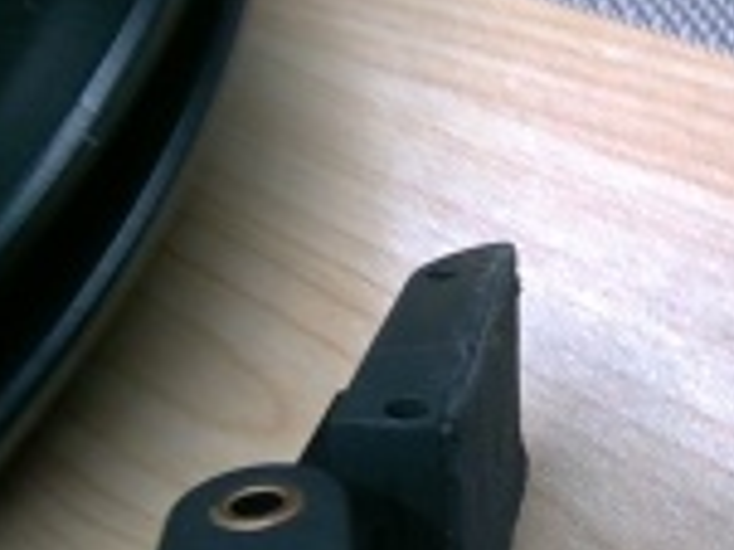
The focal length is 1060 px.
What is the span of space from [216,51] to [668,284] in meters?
0.054

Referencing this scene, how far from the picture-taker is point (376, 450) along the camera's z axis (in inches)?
2.74

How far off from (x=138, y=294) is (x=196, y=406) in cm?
1.8

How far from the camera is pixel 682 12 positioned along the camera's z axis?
5.41 inches

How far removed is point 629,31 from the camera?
138 mm

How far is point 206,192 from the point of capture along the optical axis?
14.1cm

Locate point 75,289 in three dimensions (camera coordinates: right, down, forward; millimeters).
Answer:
(-24, 1, 101)

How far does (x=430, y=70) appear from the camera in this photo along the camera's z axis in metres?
0.143

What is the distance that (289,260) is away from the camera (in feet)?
0.433

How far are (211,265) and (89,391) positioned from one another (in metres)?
0.020

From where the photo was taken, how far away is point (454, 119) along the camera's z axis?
0.451 feet

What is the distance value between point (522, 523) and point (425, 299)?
0.033 meters

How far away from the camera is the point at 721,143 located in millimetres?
125

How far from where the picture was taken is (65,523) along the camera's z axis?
121mm

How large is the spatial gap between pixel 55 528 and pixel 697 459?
0.223ft

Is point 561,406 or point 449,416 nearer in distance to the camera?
point 449,416

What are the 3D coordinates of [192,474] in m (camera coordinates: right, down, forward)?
(-0.018, 0.021, 0.120)

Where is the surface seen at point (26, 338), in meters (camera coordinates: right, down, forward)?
(-0.028, 0.006, 0.100)

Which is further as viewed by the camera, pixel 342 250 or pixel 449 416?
pixel 342 250
